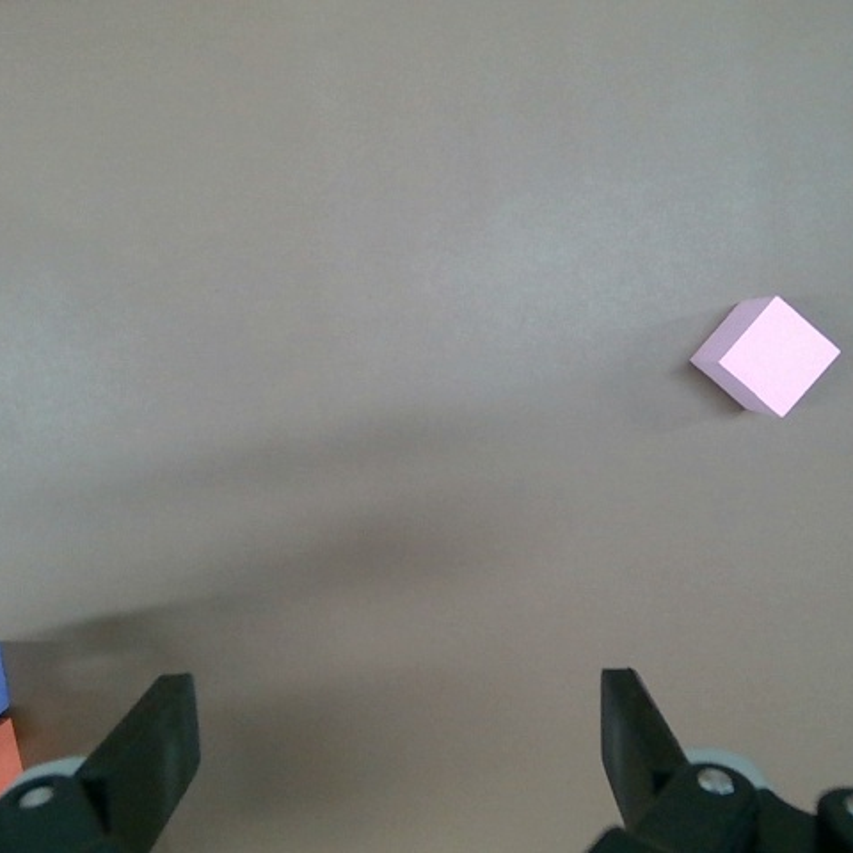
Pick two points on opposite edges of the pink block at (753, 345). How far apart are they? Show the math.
Physical size ≈ 7.5 cm
Edge pixels: (725, 320), (805, 391)
Size in pixels = √((805 − 725)² + (391 − 320)²) = 107 px
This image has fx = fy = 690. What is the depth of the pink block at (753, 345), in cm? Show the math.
Distance = focal length × physical size ÷ size in pixels = 690 × 7.5 ÷ 107 = 48.4 cm
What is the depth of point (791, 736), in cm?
56.7
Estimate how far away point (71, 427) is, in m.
0.561
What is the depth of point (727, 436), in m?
0.539
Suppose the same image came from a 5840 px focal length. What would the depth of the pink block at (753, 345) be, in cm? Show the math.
Distance = focal length × physical size ÷ size in pixels = 5840 × 7.5 ÷ 107 = 409.3 cm
